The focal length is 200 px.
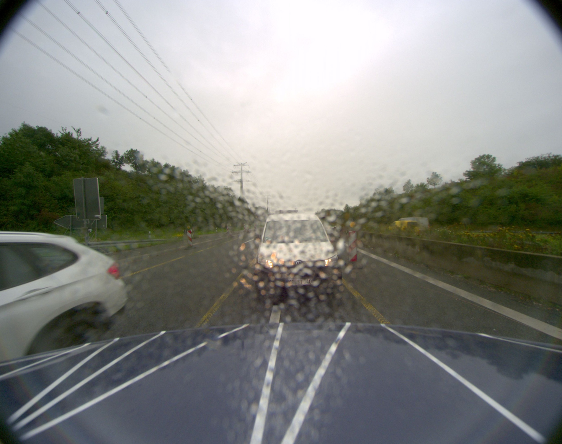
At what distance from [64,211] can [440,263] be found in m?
34.8

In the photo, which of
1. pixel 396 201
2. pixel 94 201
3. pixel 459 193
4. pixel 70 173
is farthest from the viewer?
pixel 396 201

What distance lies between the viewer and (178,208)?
34933 millimetres

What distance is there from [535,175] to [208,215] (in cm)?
7239

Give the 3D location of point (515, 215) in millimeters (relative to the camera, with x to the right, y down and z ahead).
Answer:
(43084, -1530, 36421)

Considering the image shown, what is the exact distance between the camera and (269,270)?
3.57 meters

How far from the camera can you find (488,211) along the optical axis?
129ft

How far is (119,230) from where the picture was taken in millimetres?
25777

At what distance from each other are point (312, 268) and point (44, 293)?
327 cm

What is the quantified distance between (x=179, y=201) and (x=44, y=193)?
16.2 metres

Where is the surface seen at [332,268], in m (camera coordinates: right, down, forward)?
(1.00, 0.87, 3.91)

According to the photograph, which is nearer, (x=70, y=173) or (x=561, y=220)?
(x=70, y=173)

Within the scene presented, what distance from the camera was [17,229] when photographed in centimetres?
1988

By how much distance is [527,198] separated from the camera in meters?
36.9

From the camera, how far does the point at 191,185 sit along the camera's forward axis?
6010 cm

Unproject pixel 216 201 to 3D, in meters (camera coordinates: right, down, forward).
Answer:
(-18.90, -6.38, 56.64)

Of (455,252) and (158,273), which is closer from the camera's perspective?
(455,252)

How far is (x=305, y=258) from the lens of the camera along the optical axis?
3848 mm

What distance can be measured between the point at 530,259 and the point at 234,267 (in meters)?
8.14

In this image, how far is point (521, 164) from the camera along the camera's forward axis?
2237 inches

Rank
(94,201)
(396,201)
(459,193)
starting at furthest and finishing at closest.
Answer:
(396,201)
(459,193)
(94,201)

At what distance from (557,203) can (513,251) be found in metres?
53.6
